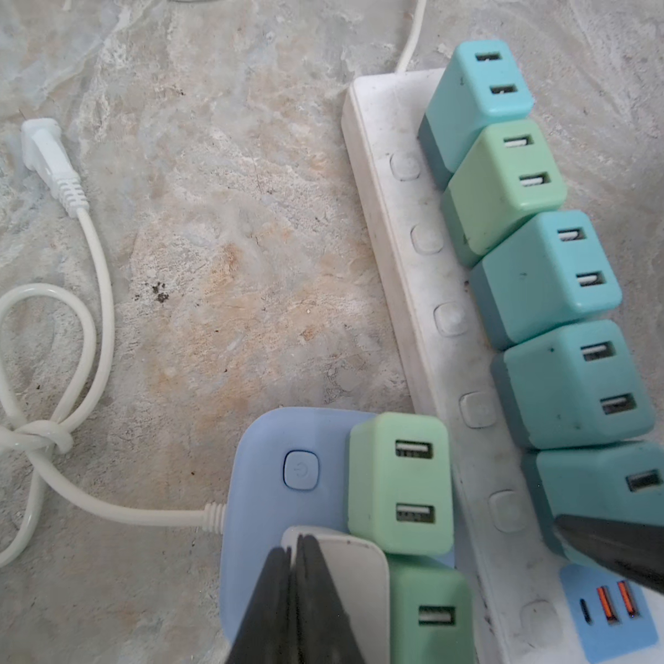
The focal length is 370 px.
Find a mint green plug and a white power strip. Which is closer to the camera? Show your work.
Mint green plug: pixel (400, 499), depth ≈ 11.7 cm
White power strip: pixel (525, 630), depth ≈ 14.9 cm
Compare the depths: 11.7 < 14.9
Answer: mint green plug
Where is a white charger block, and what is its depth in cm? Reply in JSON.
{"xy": [356, 561], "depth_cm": 10.3}
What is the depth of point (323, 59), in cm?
24.3
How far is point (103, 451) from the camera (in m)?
0.18
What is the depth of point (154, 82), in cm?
22.8
